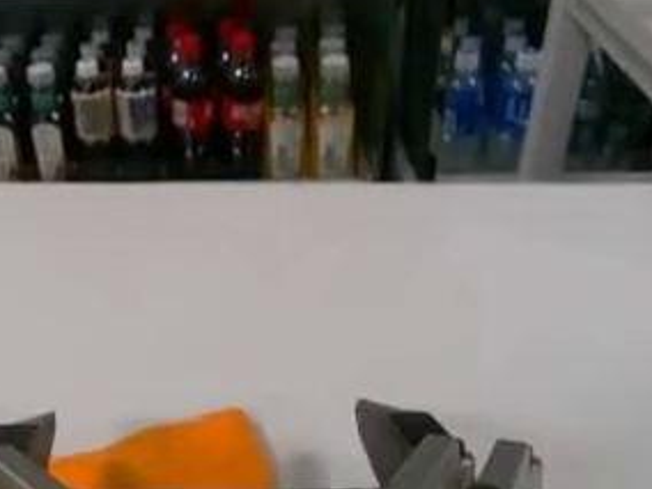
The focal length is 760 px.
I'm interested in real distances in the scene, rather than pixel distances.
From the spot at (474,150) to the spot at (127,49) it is 53.5 cm.
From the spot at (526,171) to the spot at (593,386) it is 73.7 cm.
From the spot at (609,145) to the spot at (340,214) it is 93.2 cm.
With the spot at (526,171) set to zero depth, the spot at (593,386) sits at -70.9 cm.
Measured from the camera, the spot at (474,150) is 117.3 cm away.
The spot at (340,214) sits 35.5 cm from the camera.
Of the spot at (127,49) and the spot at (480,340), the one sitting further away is the spot at (127,49).
